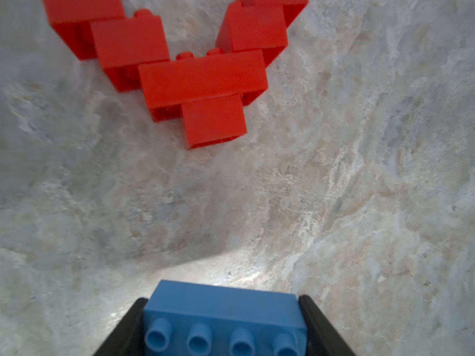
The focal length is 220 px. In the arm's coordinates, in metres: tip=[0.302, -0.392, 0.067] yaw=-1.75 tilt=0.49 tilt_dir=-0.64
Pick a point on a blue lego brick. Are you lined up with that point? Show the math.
Blue lego brick: at (210, 328)
Where the gripper would land: (222, 305)
Error right in the image: about -0.007 m
Error up in the image: about -0.002 m
Image right, in the arm's axes = (cos(yaw), sin(yaw)) = (cos(-1.75), sin(-1.75)) = (-0.178, -0.984)
Image up, in the arm's axes = (-sin(yaw), cos(yaw)) = (0.984, -0.178)
Move = error right * image right + error up * image up = -0.007 * (-0.178, -0.984) + (-0.002) * (0.984, -0.178) = (-0.001, 0.007) m
New position = tip + move = (0.302, -0.392) + (-0.001, 0.007) = (0.301, -0.385) m
Distance to move = sqrt((-0.001)^2 + 0.007^2) = 0.007 m
Lined up (within 0.02 m)? 0.007 < 0.02, so yes
